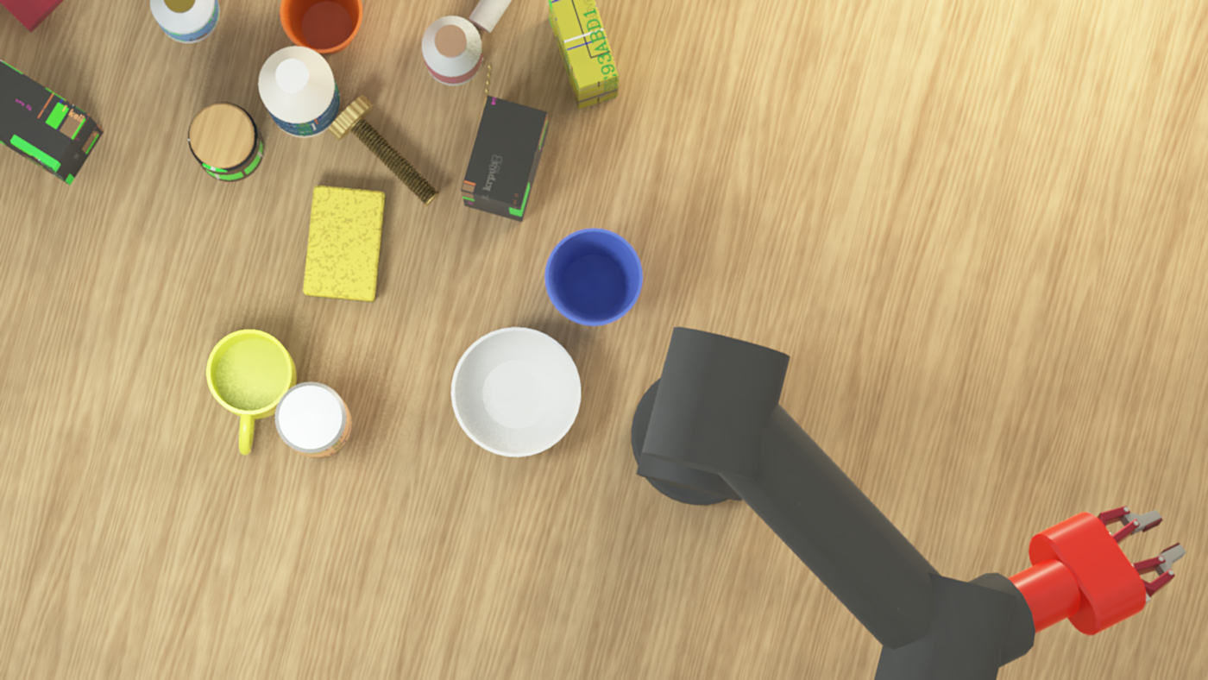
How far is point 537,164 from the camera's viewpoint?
5.00 meters

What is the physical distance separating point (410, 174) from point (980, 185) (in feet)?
1.78

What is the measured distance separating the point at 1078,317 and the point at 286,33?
799 millimetres

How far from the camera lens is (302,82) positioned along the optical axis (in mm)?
4799

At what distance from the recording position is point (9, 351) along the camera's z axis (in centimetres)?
500.4

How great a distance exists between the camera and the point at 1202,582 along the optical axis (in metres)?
5.00

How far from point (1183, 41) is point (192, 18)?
3.095 ft

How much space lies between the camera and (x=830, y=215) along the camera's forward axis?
5.02m

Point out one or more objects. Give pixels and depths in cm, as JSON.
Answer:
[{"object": "cup", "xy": [594, 276], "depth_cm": 500.7}, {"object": "can", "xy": [313, 419], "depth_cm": 487.9}]

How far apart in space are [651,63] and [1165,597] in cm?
70.5

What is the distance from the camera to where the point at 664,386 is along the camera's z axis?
4408 millimetres

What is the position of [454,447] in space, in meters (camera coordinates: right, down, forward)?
(-0.142, 0.102, 5.000)

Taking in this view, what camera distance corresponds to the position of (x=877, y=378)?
5.01 meters

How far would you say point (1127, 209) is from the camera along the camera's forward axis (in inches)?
197.57

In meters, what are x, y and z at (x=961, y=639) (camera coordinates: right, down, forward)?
(0.303, 0.253, 4.455)
